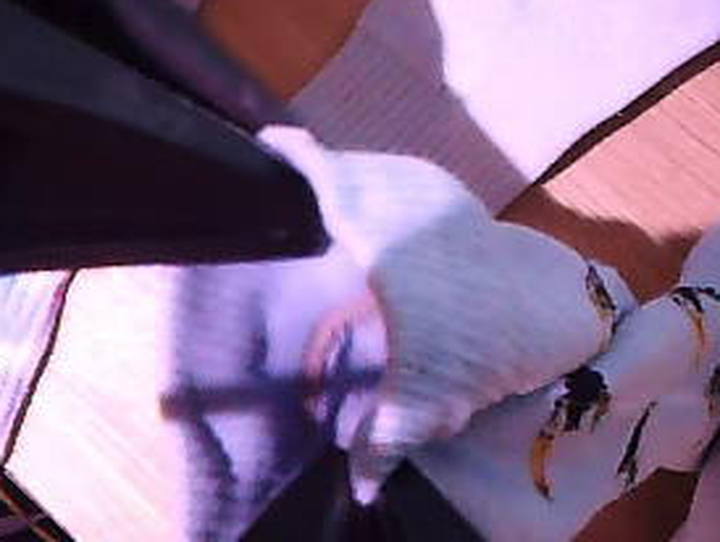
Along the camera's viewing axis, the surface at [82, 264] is 152 millimeters out.
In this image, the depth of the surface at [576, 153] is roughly 338 millimeters.
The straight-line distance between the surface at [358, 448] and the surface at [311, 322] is 26 millimeters.
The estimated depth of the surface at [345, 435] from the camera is 135 millimeters.
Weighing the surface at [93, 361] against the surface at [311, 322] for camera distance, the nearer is the surface at [311, 322].
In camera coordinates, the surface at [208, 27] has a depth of 341 millimeters.
